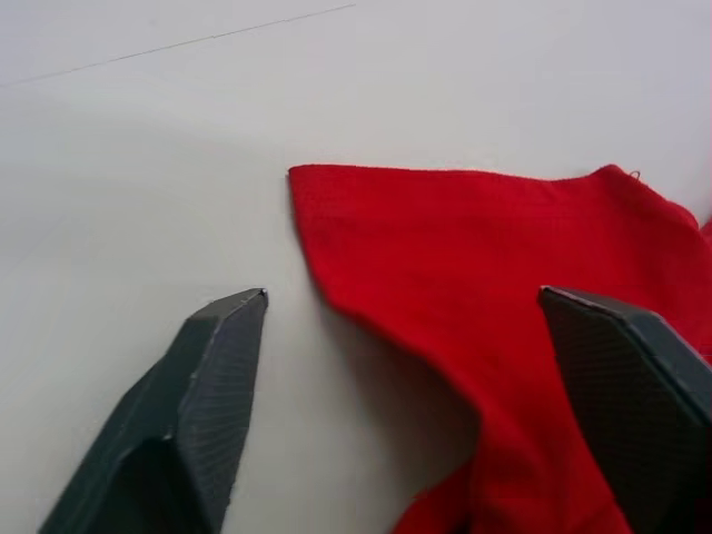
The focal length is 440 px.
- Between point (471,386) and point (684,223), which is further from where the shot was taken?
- Point (684,223).
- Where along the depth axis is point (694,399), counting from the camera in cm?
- 5.6cm.
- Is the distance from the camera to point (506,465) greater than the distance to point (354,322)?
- No.
